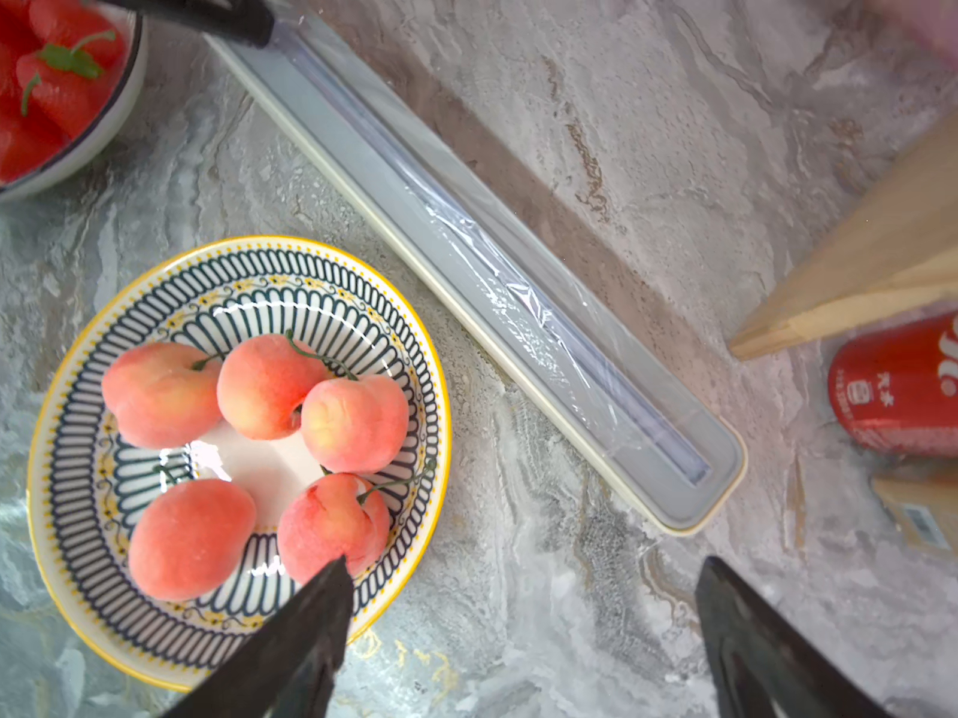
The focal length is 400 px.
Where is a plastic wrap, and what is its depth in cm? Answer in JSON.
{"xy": [664, 450], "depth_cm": 17.4}
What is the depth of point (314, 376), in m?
0.208
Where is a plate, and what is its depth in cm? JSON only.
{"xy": [245, 288], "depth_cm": 23.4}
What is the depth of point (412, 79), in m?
0.280
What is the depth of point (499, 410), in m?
0.241
